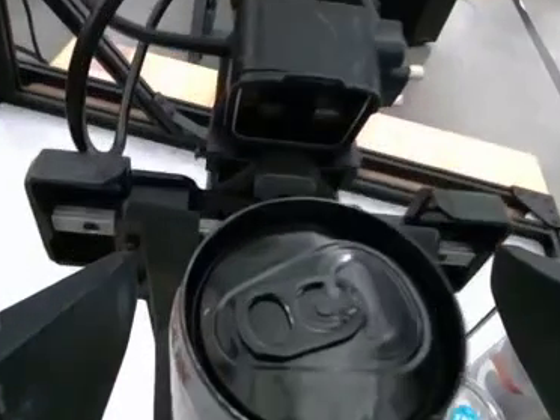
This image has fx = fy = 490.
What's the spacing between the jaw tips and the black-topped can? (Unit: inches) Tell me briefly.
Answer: Around 0.7 in, I'd say.
